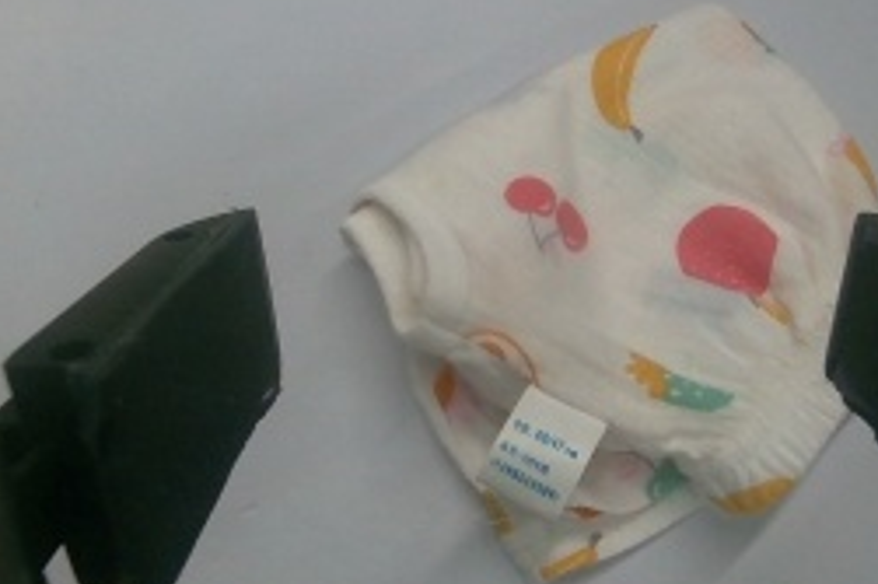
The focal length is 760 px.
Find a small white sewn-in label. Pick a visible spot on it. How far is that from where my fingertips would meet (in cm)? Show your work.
Where the fingertips would meet: pixel (533, 296), depth ≈ 10.8 cm
Small white sewn-in label: pixel (547, 438), depth ≈ 16.9 cm
Forward = object depth − fingertip depth = 16.9 − 10.8 = 6.1 cm
Right of the fingertips ≈ 0.6 cm
Down from the fingertips ≈ 2.9 cm
Total distance = √(forward² + right² + down²) = √(6.1² + 0.6² + 2.9²) = 6.8 cm
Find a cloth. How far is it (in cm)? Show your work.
Location: (599, 243)
Opposite edges: (424, 409), (871, 185)
Size in the image = √((871 − 424)² + (409 − 185)²) = 500 px
Actual size ≈ 14.7 cm
Distance = focal length × actual size ÷ size in the image = 760 × 14.7 ÷ 500 = 22.3 cm
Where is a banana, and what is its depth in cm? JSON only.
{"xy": [617, 57], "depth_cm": 23.8}
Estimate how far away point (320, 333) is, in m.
0.214
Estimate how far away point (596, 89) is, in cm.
23.4
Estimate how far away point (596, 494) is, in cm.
18.4
